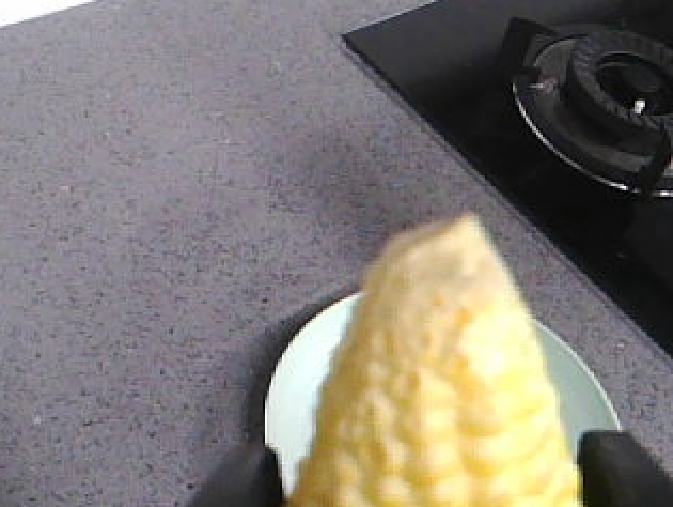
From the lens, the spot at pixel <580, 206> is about 702mm away.
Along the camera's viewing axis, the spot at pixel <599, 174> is 715mm out.
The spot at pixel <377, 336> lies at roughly 101mm from the camera.
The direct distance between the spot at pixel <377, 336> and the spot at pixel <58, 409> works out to 464mm.
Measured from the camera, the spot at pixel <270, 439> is 521mm away.
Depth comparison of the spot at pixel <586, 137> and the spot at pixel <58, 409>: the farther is the spot at pixel <586, 137>.
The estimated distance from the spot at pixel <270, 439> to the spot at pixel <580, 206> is 294mm.
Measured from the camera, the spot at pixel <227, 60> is 727mm away.
